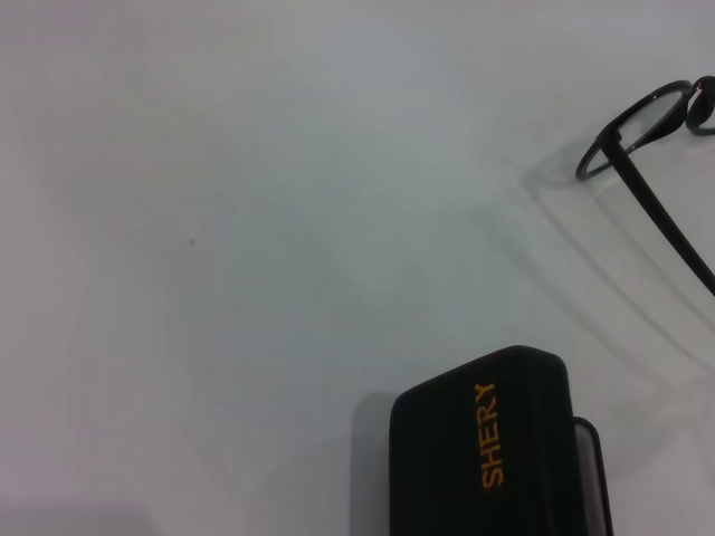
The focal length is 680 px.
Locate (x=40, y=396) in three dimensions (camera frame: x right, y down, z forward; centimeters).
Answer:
(-11.2, 4.6, 24.9)

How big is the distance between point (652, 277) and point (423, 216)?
0.111 metres

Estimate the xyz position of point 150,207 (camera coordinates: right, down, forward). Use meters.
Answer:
(-0.086, -0.028, 0.294)

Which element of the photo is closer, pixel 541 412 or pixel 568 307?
pixel 541 412

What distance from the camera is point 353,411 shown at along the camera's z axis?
265 mm

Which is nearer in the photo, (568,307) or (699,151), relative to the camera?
(568,307)

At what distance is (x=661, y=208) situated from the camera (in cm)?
33.7

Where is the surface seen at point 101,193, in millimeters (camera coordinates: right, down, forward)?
(-107, -33, 294)

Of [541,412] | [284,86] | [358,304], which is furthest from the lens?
[284,86]

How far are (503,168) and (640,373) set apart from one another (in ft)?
0.378

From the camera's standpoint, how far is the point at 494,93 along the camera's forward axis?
14.26 inches

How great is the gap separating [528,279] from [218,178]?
0.147m

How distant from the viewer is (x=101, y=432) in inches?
9.69

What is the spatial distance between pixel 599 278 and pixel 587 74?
0.132 metres

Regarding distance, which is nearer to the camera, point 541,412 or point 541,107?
point 541,412

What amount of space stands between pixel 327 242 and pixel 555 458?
14.4cm

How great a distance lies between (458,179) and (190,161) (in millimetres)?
127

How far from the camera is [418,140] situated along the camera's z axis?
1.107 feet

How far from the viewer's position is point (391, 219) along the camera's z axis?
1.023ft

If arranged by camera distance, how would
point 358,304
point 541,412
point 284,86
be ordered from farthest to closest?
point 284,86 → point 358,304 → point 541,412

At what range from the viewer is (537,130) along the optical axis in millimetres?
354

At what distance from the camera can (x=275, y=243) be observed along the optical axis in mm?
296

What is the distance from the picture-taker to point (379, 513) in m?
0.249
